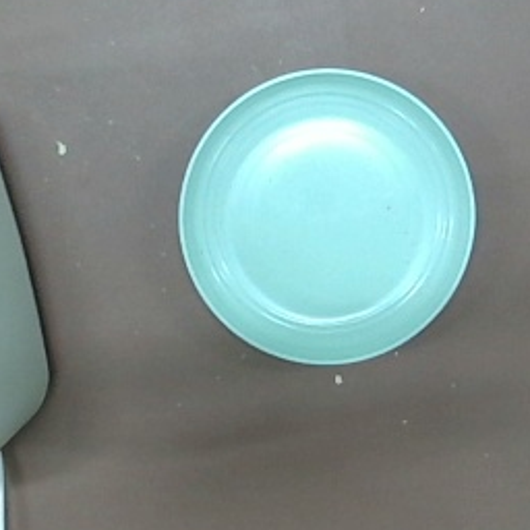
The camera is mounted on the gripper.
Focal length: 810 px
### Before I do anything, I need to know how wide the mint-green plate located at x=326, y=193 is. (in cm) Roughly is fine.
Close to 20 cm.

### What's the range from the camera to the mint-green plate located at x=326, y=193, in cm? Roughly is fine.
The camera is 55 cm from the mint-green plate located at x=326, y=193.

